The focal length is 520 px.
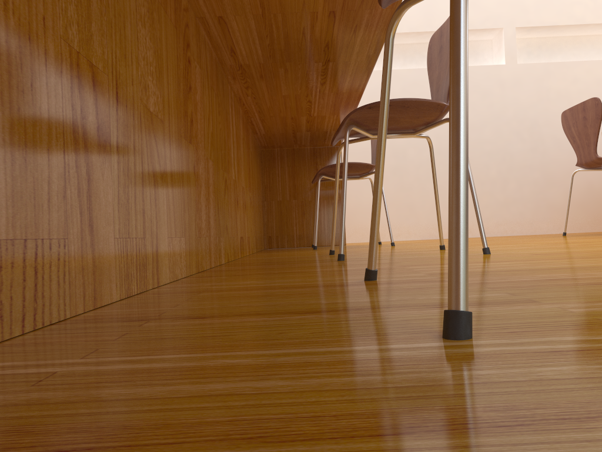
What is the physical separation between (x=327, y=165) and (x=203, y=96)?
1.74 meters

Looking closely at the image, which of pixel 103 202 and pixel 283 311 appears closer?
pixel 283 311

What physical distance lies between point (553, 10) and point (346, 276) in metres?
3.71

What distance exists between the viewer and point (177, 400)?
0.70 ft

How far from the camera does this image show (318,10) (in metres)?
1.15

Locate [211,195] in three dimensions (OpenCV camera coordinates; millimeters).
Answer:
(-214, -73, 1254)

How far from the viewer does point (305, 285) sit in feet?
2.27

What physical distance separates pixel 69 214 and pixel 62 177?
0.03m

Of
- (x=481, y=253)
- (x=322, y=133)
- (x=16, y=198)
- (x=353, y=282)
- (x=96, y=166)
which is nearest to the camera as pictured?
(x=16, y=198)

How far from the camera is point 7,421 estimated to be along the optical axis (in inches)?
7.8

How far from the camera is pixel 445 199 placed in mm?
3661

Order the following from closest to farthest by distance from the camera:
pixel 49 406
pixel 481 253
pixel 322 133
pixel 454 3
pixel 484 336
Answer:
1. pixel 49 406
2. pixel 484 336
3. pixel 454 3
4. pixel 481 253
5. pixel 322 133

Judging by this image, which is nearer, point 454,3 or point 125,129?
point 454,3

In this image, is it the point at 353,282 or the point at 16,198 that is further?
the point at 353,282

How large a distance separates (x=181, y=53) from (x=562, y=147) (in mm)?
3385

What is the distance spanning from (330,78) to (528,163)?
251cm

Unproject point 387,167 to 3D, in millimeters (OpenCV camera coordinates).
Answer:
(610, -411, 3665)

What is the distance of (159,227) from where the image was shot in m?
0.78

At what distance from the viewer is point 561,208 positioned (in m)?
3.66

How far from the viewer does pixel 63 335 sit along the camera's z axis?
1.26ft

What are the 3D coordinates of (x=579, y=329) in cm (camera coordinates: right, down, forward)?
(17, 6, 32)

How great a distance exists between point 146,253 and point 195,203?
0.35 meters

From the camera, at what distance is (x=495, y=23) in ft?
12.1
